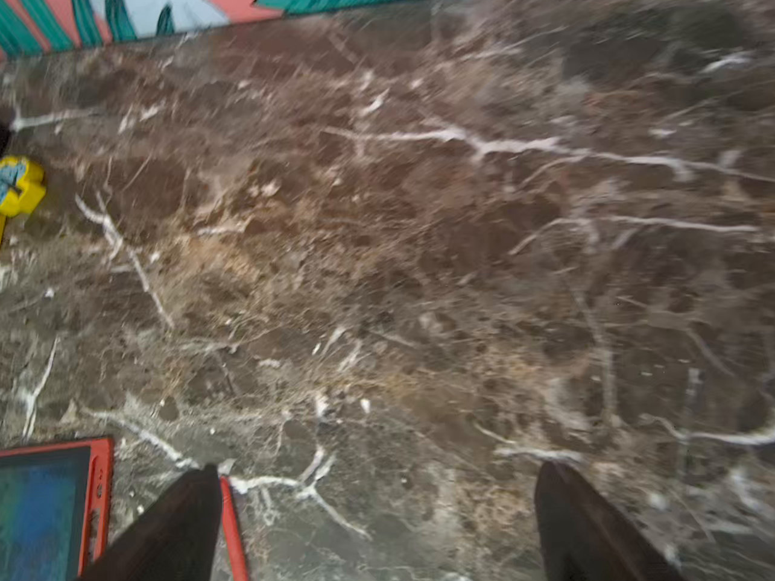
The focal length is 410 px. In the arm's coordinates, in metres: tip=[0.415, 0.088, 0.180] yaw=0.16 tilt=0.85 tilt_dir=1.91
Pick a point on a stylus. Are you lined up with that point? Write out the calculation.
Stylus: pixel (235, 542)
Going straight down, the gripper lands at: (428, 447)
Gap right in the image ≈ -0.122 m
Gap up in the image ≈ -0.053 m
Image right, in the arm's axes = (cos(yaw), sin(yaw)) = (cos(0.16), sin(0.16)) = (0.987, 0.159)
Image up, in the arm's axes = (-sin(yaw), cos(yaw)) = (-0.159, 0.987)
Move = gap right · image right + gap up · image up = -0.122 · (0.987, 0.159) + (-0.053) · (-0.159, 0.987) = (-0.112, -0.072) m
Target = tip + move = (0.415, 0.088) + (-0.112, -0.072) = (0.303, 0.016) m
Length of the move = √((-0.112)² + (-0.072)²) = 0.133 m
Lined up (within 0.02 m)? 0.133 ≥ 0.02, so no
